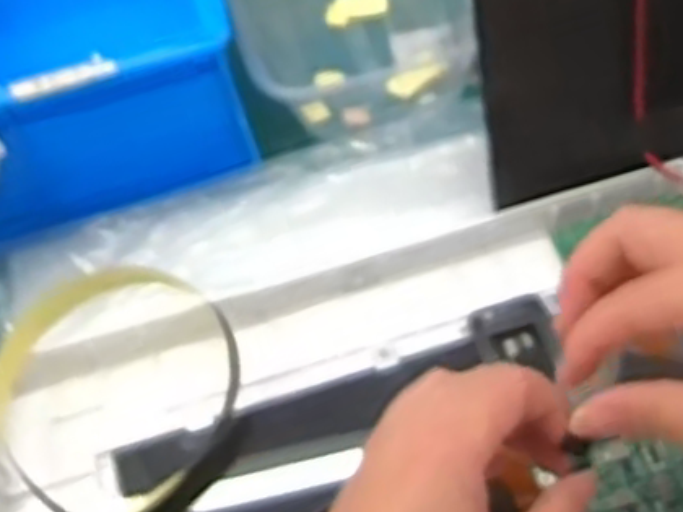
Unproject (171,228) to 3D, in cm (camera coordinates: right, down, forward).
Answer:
(-7.0, -1.1, 43.8)

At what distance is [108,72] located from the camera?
1.332ft

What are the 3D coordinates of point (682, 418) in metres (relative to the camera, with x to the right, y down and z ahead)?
(0.095, 0.045, 0.263)

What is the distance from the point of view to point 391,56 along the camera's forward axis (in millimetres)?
509

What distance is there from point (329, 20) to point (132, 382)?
224 mm

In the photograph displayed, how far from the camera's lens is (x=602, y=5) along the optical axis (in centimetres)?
37.6

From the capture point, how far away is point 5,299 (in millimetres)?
443

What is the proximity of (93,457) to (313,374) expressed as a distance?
86 millimetres

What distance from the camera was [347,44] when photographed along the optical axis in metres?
0.514

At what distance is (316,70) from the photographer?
0.503 metres

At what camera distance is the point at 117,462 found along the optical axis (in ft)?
1.279

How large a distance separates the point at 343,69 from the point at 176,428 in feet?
0.674

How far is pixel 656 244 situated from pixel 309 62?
27.1cm

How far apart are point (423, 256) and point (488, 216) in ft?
0.109

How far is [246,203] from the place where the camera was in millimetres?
443

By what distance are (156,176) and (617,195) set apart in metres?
0.204

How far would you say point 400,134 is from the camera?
0.448m

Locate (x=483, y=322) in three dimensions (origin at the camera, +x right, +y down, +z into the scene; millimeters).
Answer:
(58, 27, 397)
